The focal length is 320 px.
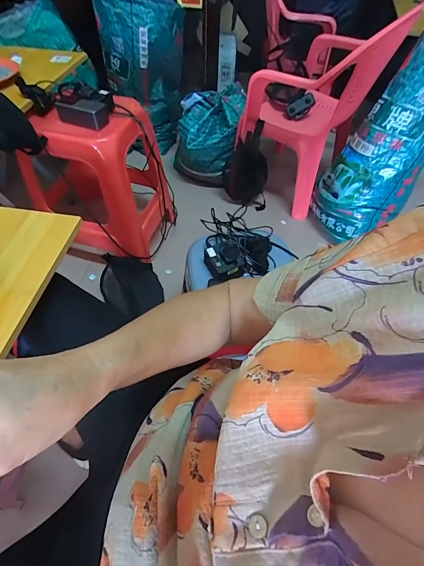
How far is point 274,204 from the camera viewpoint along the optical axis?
131.4 cm

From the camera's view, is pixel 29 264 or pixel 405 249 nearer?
pixel 405 249

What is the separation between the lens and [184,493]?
0.275 meters

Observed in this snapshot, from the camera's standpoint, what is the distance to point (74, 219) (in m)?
0.552

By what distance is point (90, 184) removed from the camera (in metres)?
1.040

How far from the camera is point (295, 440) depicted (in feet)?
0.768

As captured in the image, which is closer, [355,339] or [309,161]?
[355,339]

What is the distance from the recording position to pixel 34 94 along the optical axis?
30.73 inches

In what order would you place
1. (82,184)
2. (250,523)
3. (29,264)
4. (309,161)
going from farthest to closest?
(309,161) > (82,184) > (29,264) > (250,523)

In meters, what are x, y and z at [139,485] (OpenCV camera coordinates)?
(-0.072, 0.198, 0.309)

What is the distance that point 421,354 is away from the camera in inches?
7.74

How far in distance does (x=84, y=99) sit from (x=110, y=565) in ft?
2.965

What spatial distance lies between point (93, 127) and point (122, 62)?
0.573 metres

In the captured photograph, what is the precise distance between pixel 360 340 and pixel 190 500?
18.8 centimetres

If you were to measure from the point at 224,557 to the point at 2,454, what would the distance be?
0.517 feet

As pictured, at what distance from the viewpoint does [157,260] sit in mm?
1109

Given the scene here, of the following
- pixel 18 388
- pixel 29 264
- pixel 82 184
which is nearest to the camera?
pixel 18 388

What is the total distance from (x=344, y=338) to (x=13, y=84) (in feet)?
3.121

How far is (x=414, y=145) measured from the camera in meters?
0.897

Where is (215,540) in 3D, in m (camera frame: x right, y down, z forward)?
(0.002, 0.176, 0.219)

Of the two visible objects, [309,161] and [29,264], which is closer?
[29,264]

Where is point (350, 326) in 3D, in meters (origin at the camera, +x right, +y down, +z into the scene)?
(0.098, 0.031, 0.234)

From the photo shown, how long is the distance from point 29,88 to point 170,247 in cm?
61.2
